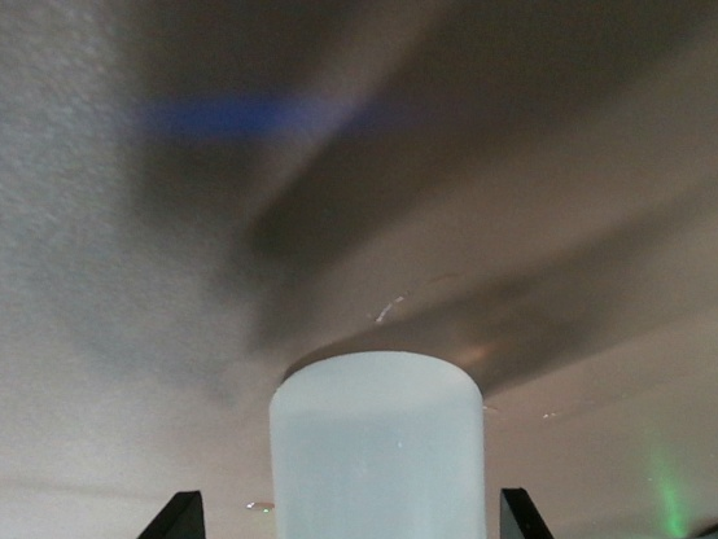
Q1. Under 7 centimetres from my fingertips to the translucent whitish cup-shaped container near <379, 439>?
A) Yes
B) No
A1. A

